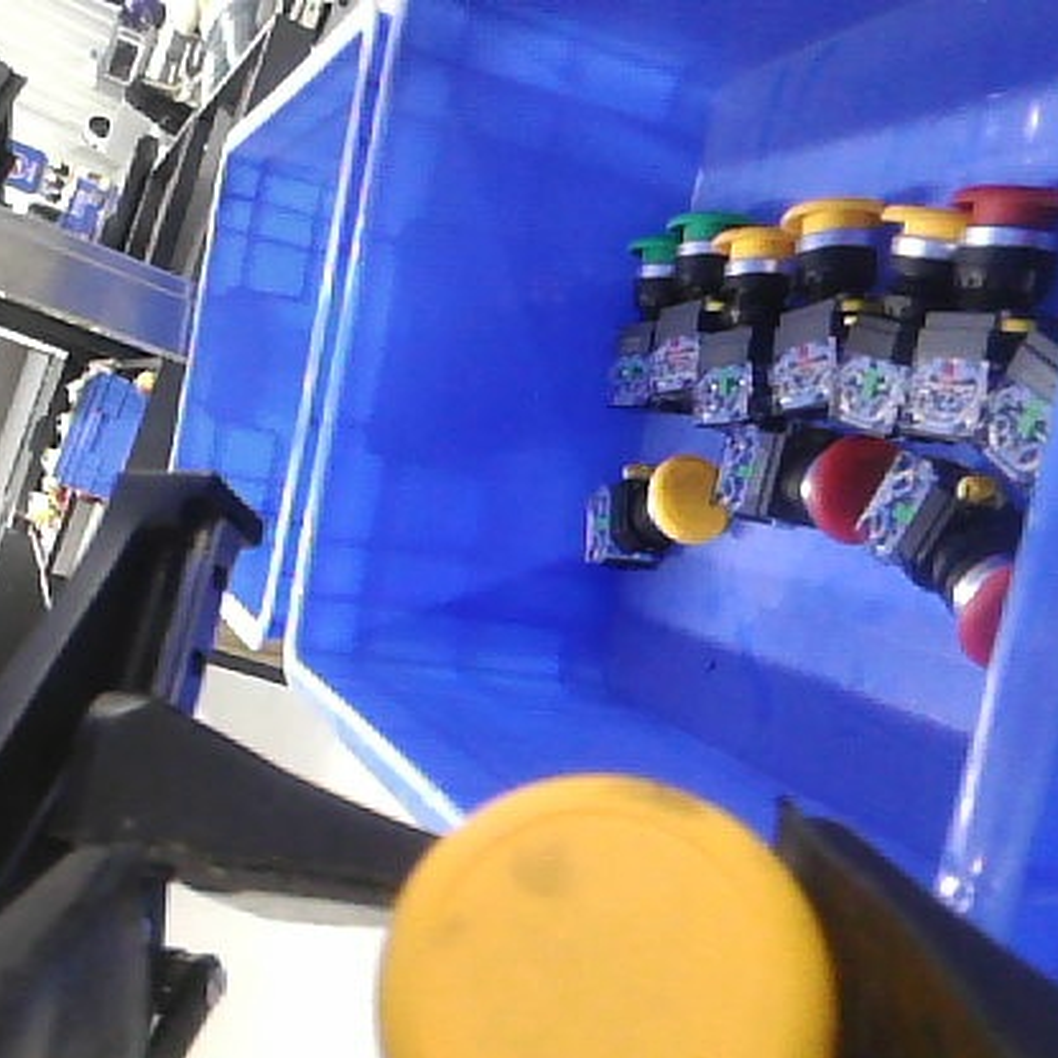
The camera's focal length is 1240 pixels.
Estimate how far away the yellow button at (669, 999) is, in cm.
8.9
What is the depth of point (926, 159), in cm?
43.7
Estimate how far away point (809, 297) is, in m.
0.463
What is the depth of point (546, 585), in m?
0.604
